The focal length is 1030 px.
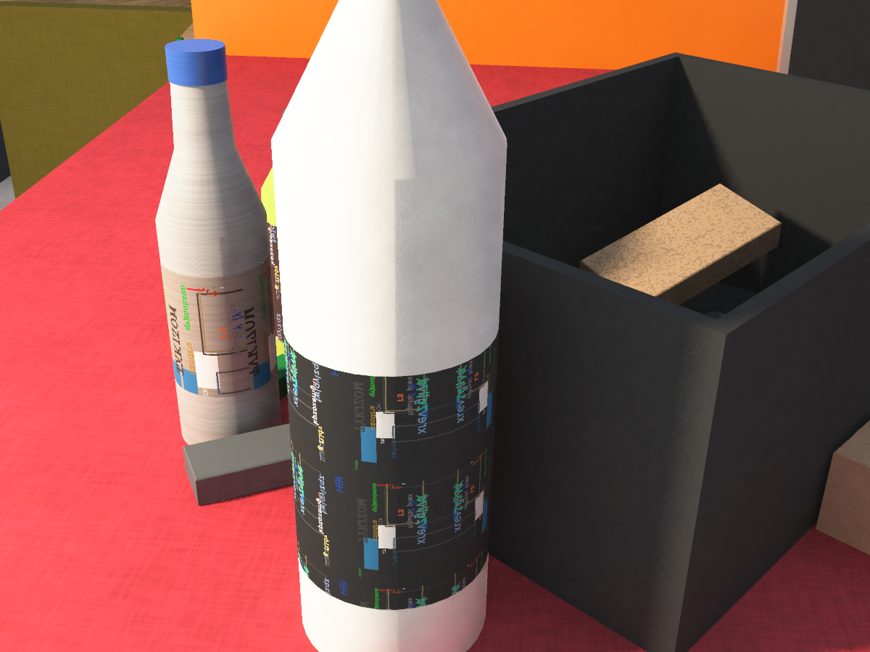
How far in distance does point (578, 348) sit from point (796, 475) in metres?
0.15

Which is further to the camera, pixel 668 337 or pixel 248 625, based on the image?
pixel 248 625

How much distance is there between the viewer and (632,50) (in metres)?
1.41

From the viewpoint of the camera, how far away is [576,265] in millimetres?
768

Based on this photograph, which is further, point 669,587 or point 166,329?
point 166,329

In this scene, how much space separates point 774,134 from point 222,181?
414 mm

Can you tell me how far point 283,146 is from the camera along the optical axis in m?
0.37

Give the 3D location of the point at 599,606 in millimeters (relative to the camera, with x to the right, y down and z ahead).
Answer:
(77, 132, 484)

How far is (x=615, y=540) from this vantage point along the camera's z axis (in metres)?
0.46

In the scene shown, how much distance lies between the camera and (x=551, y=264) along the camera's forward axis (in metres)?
0.44

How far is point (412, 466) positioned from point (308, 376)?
5.4 centimetres

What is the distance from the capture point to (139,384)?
2.214 feet

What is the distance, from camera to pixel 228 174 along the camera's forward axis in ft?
1.78

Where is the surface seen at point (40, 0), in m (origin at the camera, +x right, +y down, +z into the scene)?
(-1.498, -1.237, 3.917)

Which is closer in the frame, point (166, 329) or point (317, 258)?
point (317, 258)

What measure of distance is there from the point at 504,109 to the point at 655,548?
0.31 m

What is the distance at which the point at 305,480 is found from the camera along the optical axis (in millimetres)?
428
